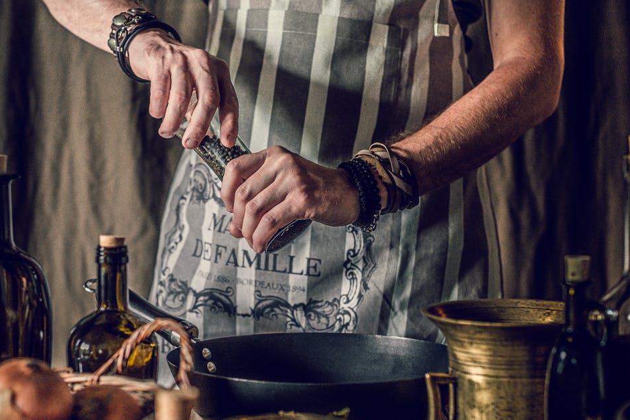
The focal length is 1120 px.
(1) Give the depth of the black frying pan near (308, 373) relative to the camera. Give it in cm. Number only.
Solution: 123.8
